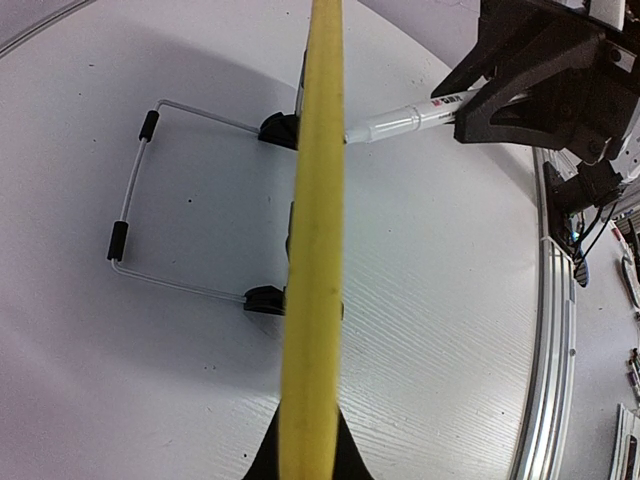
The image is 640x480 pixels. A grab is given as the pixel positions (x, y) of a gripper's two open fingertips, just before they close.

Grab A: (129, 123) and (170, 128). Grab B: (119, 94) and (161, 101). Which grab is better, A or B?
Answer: A

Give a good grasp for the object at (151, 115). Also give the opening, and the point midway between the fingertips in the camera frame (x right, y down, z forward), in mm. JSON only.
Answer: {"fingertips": [[132, 122], [168, 128]], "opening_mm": 34, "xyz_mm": [-141, -95, 265]}

